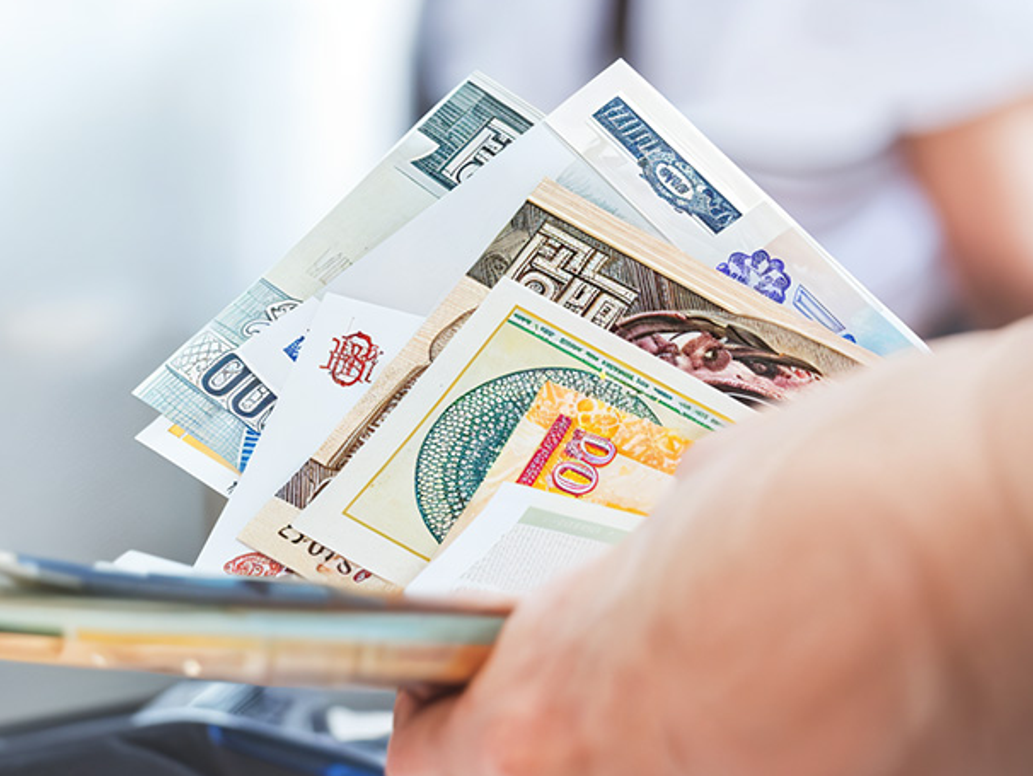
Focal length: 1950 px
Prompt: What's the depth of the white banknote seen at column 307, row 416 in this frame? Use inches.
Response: 14.0 in

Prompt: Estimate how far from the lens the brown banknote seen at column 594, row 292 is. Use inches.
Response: 14.2 in

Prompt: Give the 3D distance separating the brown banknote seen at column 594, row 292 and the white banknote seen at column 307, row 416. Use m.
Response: 0.058 m

